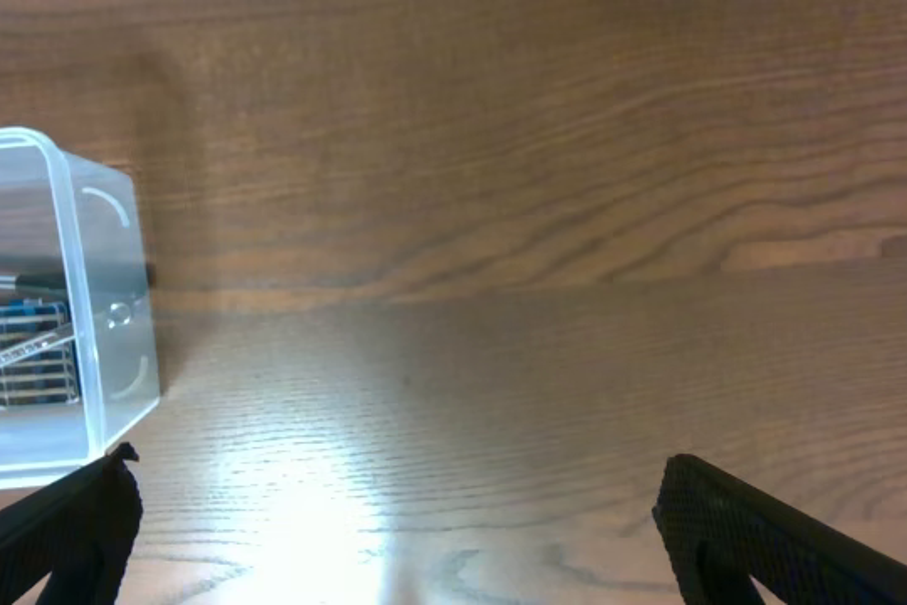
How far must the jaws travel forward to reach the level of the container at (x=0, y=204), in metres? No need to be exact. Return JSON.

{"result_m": 0.29}

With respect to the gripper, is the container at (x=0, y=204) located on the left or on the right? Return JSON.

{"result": "left"}

